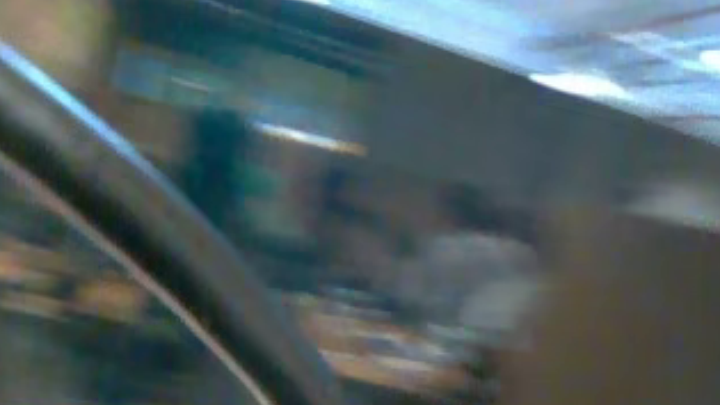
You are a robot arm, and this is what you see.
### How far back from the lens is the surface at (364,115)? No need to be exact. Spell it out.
two hundred eight centimetres

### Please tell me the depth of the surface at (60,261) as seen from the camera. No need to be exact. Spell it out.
two hundred nine centimetres

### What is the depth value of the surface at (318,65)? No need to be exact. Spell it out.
two hundred ten centimetres

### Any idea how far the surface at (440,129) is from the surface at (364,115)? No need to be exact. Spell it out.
twenty-one centimetres

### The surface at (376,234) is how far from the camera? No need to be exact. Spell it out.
two hundred seven centimetres

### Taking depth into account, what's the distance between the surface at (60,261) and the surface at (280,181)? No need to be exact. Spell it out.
sixty-five centimetres

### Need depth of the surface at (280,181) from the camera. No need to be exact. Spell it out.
two hundred nine centimetres

